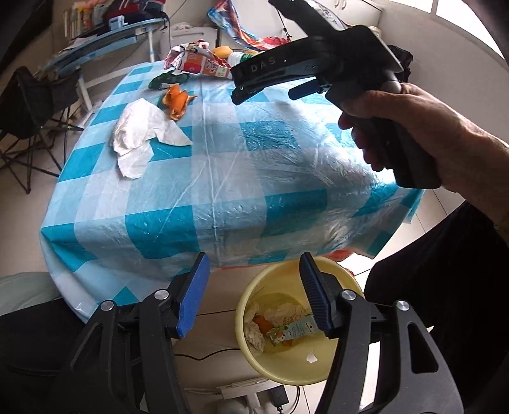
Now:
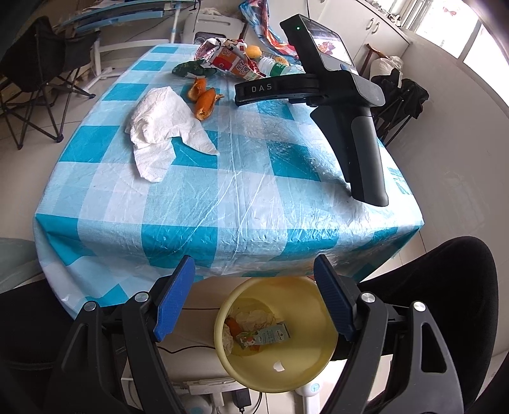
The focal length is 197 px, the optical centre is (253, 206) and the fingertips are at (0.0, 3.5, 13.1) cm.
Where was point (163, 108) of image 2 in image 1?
[138, 117]
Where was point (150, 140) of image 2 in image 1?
[130, 146]
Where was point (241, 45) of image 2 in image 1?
[202, 44]
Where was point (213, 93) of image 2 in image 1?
[185, 95]
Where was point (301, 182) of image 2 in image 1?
[278, 151]
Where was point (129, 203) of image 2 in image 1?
[115, 199]
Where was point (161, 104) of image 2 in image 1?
[136, 114]
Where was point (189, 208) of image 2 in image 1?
[165, 193]
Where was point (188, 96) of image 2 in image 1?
[163, 103]
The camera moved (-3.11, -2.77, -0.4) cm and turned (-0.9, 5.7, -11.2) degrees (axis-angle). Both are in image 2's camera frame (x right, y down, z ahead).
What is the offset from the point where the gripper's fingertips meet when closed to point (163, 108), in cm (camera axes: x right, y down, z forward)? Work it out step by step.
In image 1: (138, 117)
Lens distortion: too large to triangulate
Depth by eye ≈ 16.4 cm
Right of the camera ≈ -9.0 cm
Down from the camera ≈ -9.8 cm
Offset = (right, down, depth) − fingertips = (-9.0, -9.8, 16.4) − (0.0, 3.5, 13.1) = (-9.0, -13.3, 3.3) cm
Would closing now pinch that exact spot? no
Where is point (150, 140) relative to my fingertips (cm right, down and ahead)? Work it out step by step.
In image 1: (130, 146)
Lens distortion: too large to triangulate
Depth by eye ≈ 15.2 cm
Right of the camera ≈ -9.3 cm
Down from the camera ≈ -5.9 cm
Offset = (right, down, depth) − fingertips = (-9.3, -5.9, 15.2) − (0.0, 3.5, 13.1) = (-9.3, -9.4, 2.1) cm
Would closing now pinch that exact spot? no
